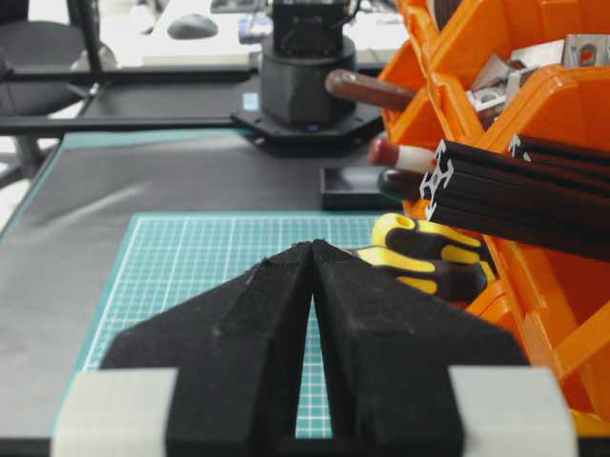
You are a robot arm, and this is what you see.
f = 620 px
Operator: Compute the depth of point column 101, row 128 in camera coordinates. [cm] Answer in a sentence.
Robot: Point column 101, row 128 sits about 77.0 centimeters away.
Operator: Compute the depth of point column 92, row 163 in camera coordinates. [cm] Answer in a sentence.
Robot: Point column 92, row 163 sits about 71.4 centimeters away.
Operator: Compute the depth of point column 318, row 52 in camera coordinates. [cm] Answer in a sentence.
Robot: Point column 318, row 52 sits about 65.6 centimeters away.
